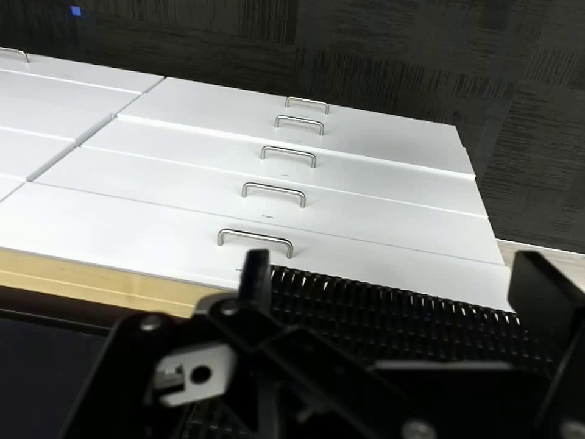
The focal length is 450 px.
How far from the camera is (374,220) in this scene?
0.763 metres

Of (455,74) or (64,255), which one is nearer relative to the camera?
(64,255)

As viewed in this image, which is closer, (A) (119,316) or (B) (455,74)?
(A) (119,316)

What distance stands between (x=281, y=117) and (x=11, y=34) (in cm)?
95.7

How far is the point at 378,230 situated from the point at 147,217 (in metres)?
0.370

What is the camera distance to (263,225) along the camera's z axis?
0.716 m

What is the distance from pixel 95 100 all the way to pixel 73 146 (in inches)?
9.40

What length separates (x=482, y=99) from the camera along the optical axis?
124.5cm

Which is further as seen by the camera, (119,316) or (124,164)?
(124,164)

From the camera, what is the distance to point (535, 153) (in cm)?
130.2

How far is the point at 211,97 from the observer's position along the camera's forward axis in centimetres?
115.9

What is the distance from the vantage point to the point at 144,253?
0.633 m

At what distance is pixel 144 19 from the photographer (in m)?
1.295

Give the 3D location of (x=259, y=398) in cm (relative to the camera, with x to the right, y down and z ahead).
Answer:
(-0.7, 3.9, 9.8)

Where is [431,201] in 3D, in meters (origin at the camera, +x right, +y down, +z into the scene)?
(0.264, -0.034, 0.840)

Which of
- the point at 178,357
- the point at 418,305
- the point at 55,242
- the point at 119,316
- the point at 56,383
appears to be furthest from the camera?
the point at 55,242

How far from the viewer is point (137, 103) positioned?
1077 mm

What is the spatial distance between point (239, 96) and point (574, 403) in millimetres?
1186

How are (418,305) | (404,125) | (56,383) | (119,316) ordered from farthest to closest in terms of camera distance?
1. (404,125)
2. (119,316)
3. (56,383)
4. (418,305)

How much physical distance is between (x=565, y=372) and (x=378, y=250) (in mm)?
612

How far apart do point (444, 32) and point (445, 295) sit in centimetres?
83.6

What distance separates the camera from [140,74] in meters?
1.262

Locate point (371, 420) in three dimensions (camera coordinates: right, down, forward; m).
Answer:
(0.013, 0.032, 0.071)
